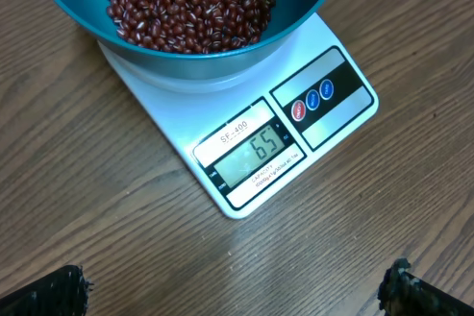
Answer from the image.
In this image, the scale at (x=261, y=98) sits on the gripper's right.
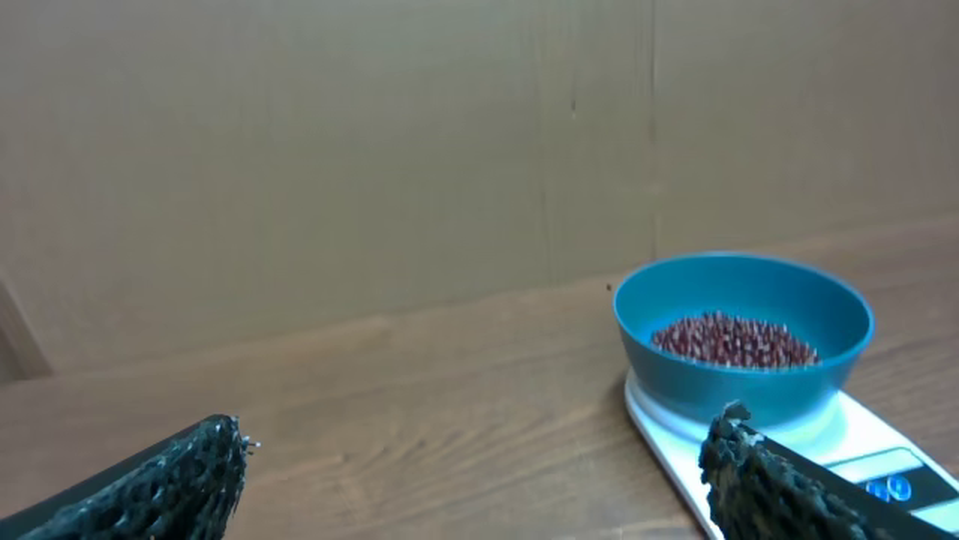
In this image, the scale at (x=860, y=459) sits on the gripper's right.
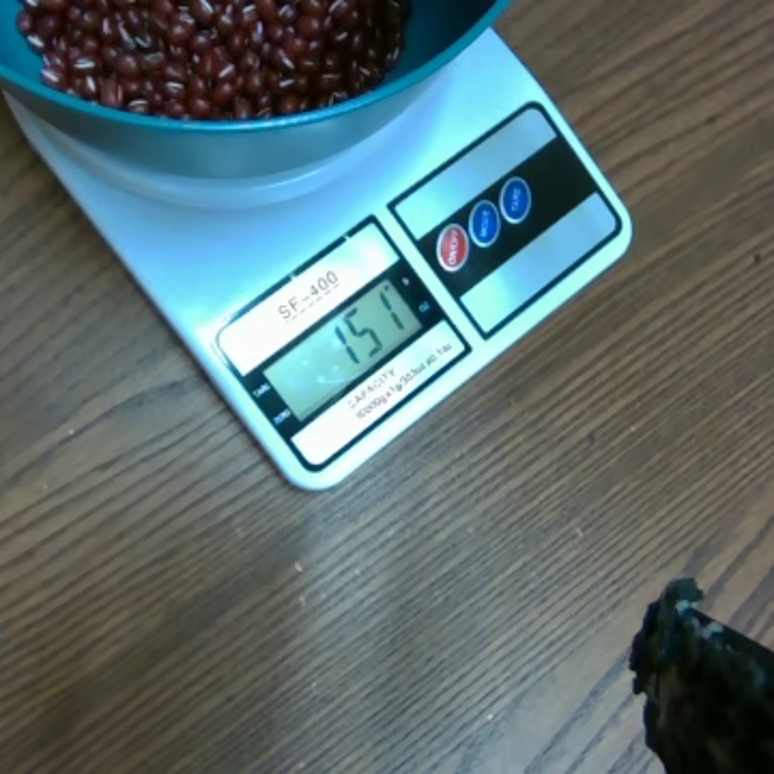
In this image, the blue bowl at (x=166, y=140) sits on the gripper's left.
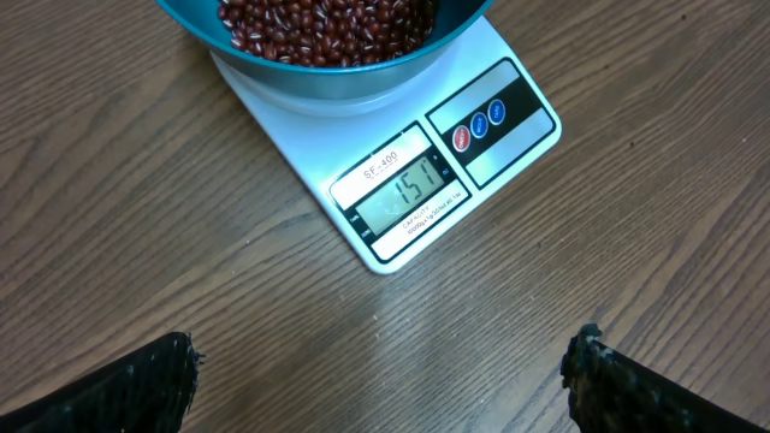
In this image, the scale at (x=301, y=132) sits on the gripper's left.
